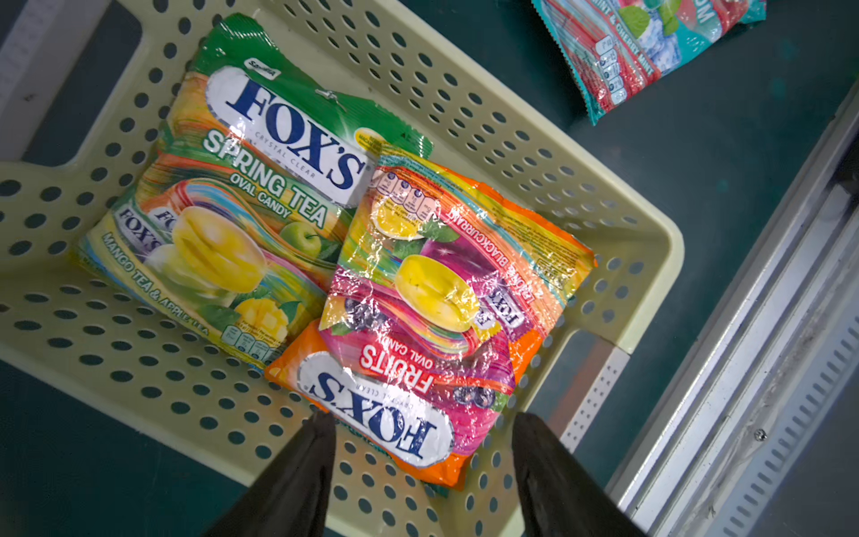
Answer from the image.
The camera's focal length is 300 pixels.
The side offset from the fingertips to the basket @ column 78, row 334 works out to 0.17 meters left.
The forward offset of the basket from the gripper's fingertips along the tool axis is 0.05 meters.
